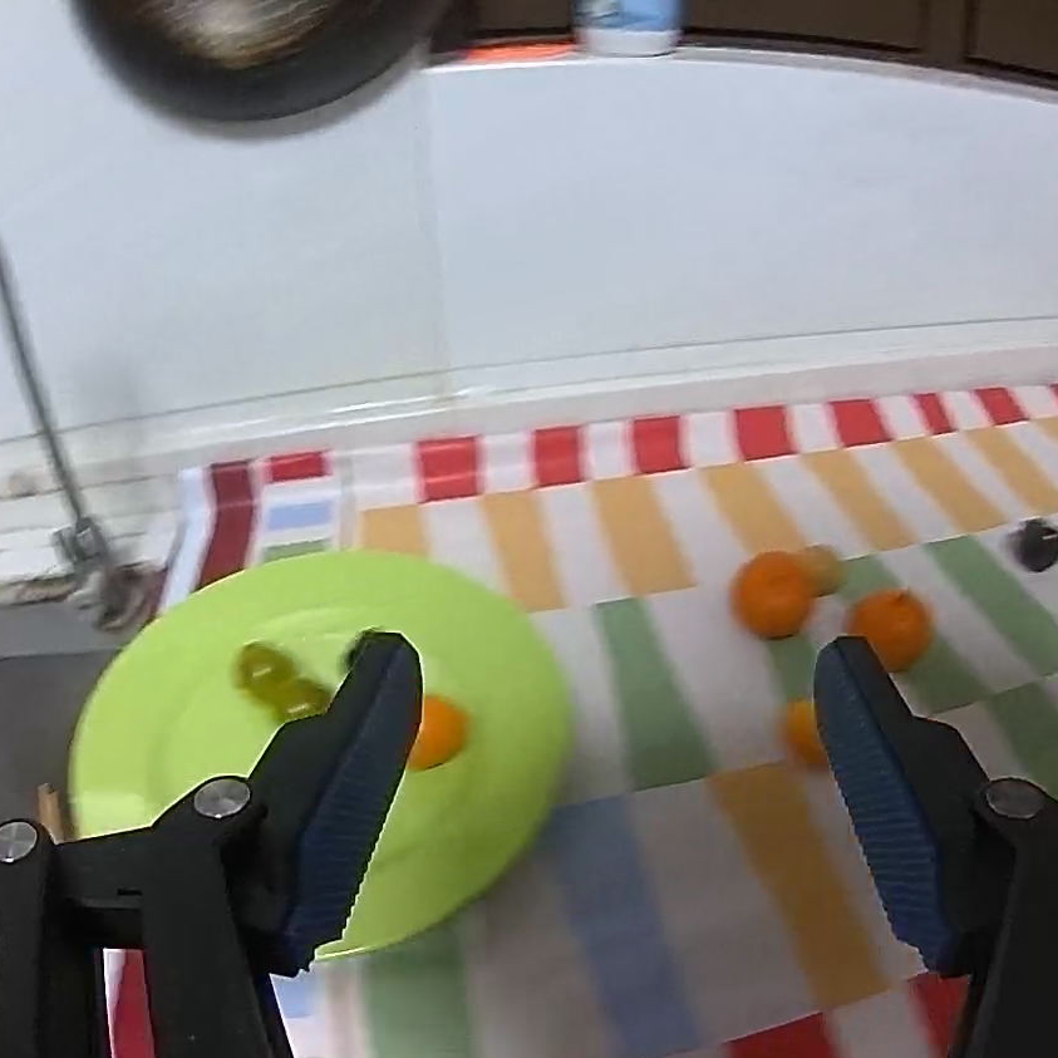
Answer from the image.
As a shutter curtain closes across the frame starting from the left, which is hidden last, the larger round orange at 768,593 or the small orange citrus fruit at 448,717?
The larger round orange
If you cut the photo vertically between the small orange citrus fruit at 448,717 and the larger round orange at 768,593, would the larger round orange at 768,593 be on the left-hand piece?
No
